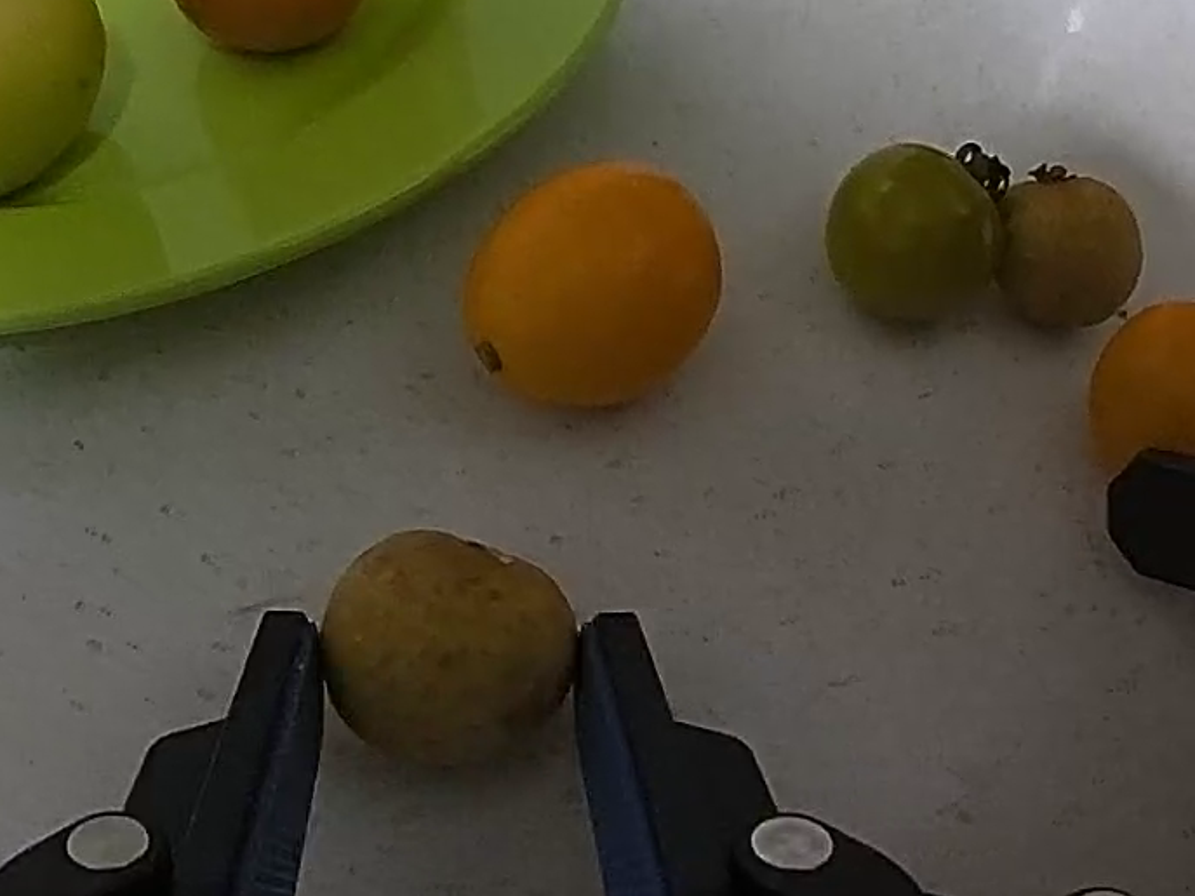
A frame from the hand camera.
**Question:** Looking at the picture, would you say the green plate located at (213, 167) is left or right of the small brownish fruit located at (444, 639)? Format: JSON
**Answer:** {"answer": "left"}

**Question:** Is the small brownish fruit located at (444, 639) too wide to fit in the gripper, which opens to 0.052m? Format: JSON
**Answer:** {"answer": false}

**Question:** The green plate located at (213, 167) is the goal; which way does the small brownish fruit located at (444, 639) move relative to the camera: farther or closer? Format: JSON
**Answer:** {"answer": "farther"}

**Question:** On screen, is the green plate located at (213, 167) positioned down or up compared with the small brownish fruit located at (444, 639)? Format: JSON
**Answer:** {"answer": "up"}

